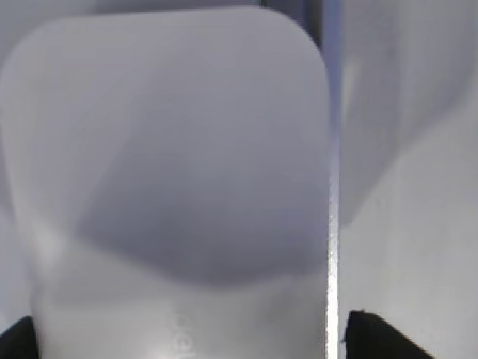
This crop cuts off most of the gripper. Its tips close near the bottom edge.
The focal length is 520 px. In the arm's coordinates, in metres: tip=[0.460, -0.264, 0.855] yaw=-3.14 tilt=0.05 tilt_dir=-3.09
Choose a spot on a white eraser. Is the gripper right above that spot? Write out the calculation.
White eraser: at (168, 214)
Spot straight below the gripper: (195, 346)
Offset right in the image: about -0.006 m
Offset up in the image: about 0.036 m
Image right, in the arm's axes = (cos(yaw), sin(yaw)) = (cos(-3.14), sin(-3.14)) = (-1.000, -0.002)
Image up, in the arm's axes = (-sin(yaw), cos(yaw)) = (0.002, -1.000)
Move = offset right * image right + offset up * image up = -0.006 * (-1.000, -0.002) + 0.036 * (0.002, -1.000) = (0.006, -0.036) m
Target = tip + move = (0.460, -0.264) + (0.006, -0.036) = (0.466, -0.300) m
Distance to move = sqrt(0.006^2 + (-0.036)^2) = 0.036 m
Lined up (within 0.02 m)? 0.036 >= 0.02, so no
